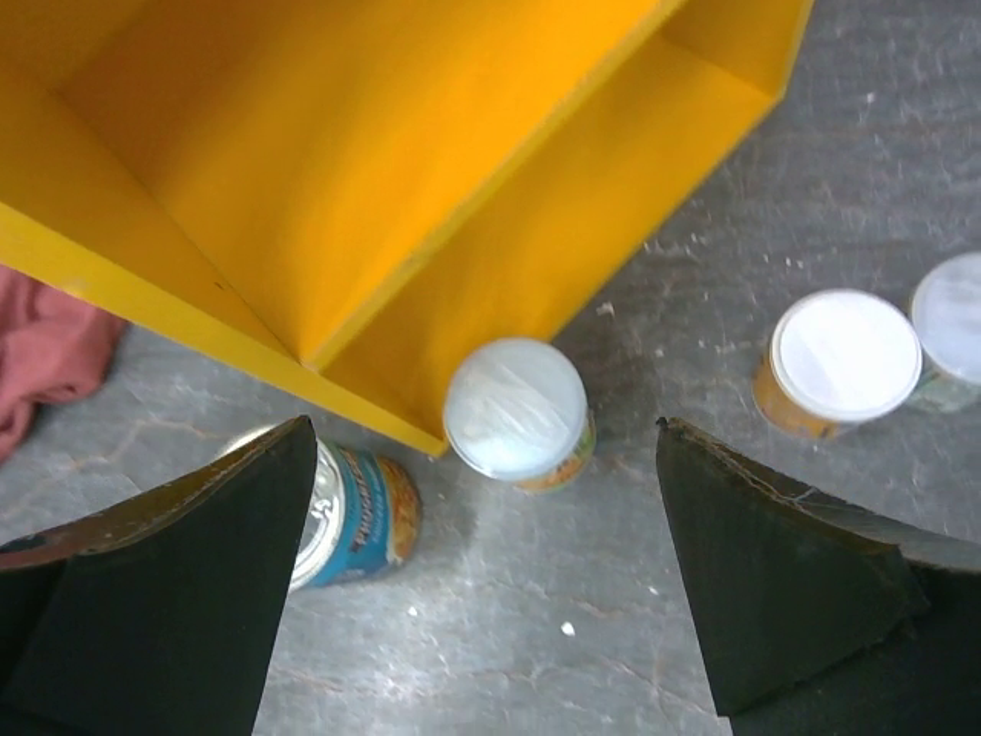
How far do the fingertips need to slide left or right to match up with the pale lid near column 515, row 399 (centimeters)? Answer in JSON. Count left as positive.
=> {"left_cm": -1.5}
Where is the white-lidded can near column 944, row 310 left-right relative to the gripper fingers, and how far (centimeters)? Answer in JSON. Positive means left.
=> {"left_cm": -22.3}
Forward distance along the tool axis, fingertips to the white-lidded can near column 944, row 310 (centimeters)? Answer in JSON.
=> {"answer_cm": 12.2}
